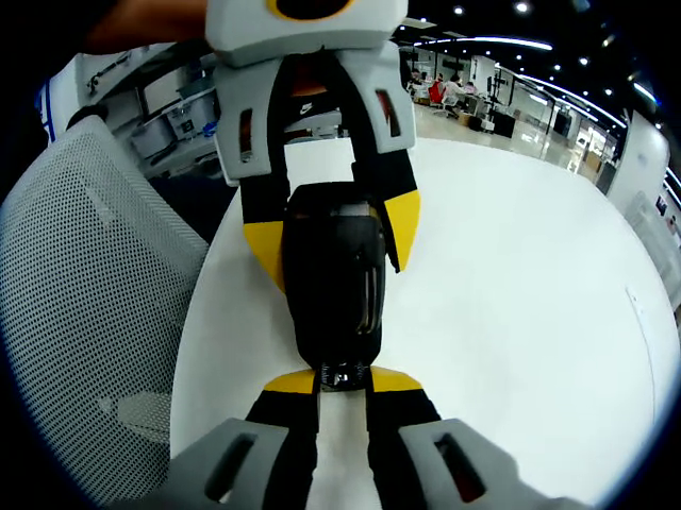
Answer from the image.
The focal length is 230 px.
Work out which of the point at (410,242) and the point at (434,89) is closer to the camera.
the point at (410,242)
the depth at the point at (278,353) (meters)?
0.134 meters
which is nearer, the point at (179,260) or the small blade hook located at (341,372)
the small blade hook located at (341,372)
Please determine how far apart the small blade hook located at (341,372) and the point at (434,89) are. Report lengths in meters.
5.743 meters
